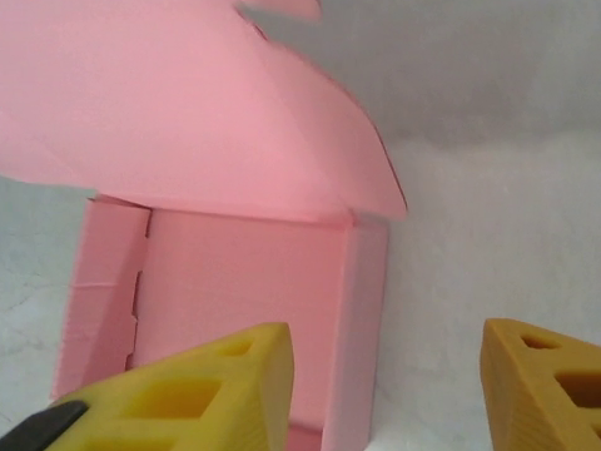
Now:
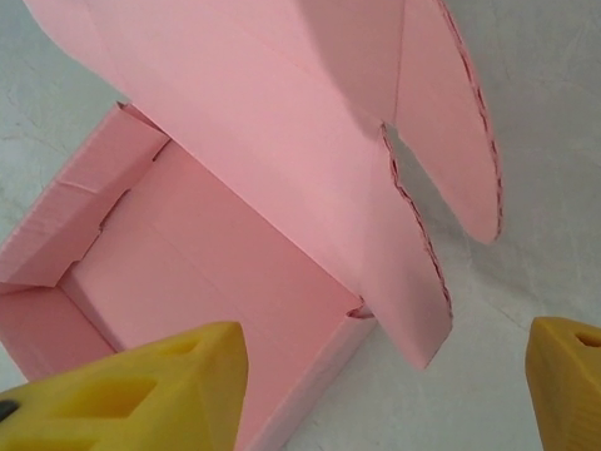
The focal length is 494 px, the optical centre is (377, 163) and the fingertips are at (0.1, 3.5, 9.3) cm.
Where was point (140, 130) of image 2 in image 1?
[120, 212]
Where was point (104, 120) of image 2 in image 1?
[85, 218]
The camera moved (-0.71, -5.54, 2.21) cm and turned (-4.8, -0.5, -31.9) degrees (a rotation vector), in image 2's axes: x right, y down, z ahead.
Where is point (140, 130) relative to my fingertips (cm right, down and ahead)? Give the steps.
Same point in image 1: (120, 212)
Lens distortion: small
With the camera's turn undone = (120, 212) rotated by (4.8, 0.5, 31.9) degrees = (148, 30)
Disparity in y = 30 - 130 = -100 px
Pixels from centre = 30 - 163 = -133 px
Depth = (focal length * move down - pixels from centre * move ahead) / disparity = (494 * (-5.54) - (-133) * 2.21) / (-100) = (-2736.76 - (-293.93)) / (-100) = -2442.83 / (-100) = 24.4 cm
Right of the camera = (x - centre x) * depth / focal length = (140 - 377) * 24.4 / 494 = -11.7 cm
Down from the camera = (y - centre y) * depth / focal length = (130 - 163) * 24.4 / 494 = -1.6 cm
Offset = (right, down, depth) - fingertips = (-11.7, -1.6, 24.4) - (0.1, 3.5, 9.3) = (-11.8, -5.1, 15.1) cm
Would closing now pinch that exact spot? no
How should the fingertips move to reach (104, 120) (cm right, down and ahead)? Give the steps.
Same point in image 1: (85, 218)
Lens distortion: small
With the camera's turn undone = (85, 218) rotated by (4.8, 0.5, 31.9) degrees = (115, 17)
Disparity in y = 17 - 120 = -103 px
Pixels from centre = 17 - 163 = -146 px
Depth = (focal length * move down - pixels from centre * move ahead) / disparity = (494 * (-5.54) - (-146) * 2.21) / (-103) = (-2736.76 - (-322.66)) / (-103) = -2414.1 / (-103) = 23.4 cm
Right of the camera = (x - centre x) * depth / focal length = (104 - 377) * 23.4 / 494 = -12.9 cm
Down from the camera = (y - centre y) * depth / focal length = (120 - 163) * 23.4 / 494 = -2.0 cm
Offset = (right, down, depth) - fingertips = (-12.9, -2.0, 23.4) - (0.1, 3.5, 9.3) = (-13.0, -5.5, 14.1) cm
Would closing now pinch that exact spot? no
